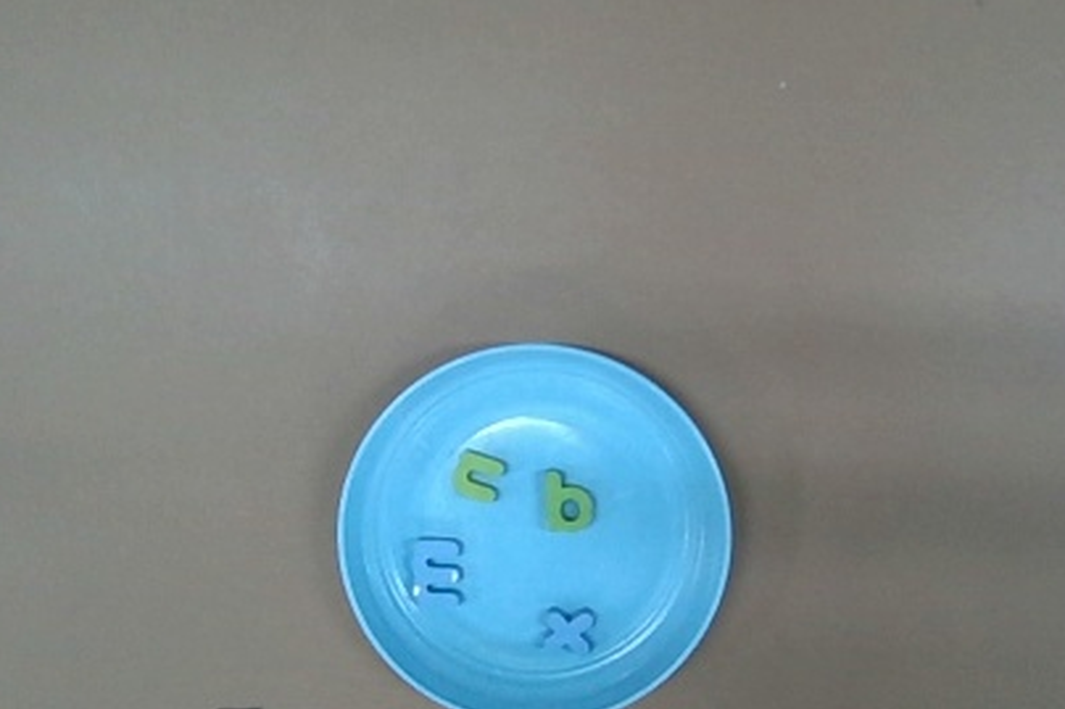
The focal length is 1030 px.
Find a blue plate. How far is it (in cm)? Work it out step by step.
Location: (639, 438)
Edges: (338, 535), (731, 535)
Size in pixels = 731 − 338 = 393 px
Physical size ≈ 20.0 cm
Depth = focal length × physical size ÷ size in pixels = 1030 × 20.0 ÷ 393 = 52.4 cm
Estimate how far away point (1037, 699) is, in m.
0.566
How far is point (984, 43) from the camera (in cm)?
52.9
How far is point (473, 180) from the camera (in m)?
0.526
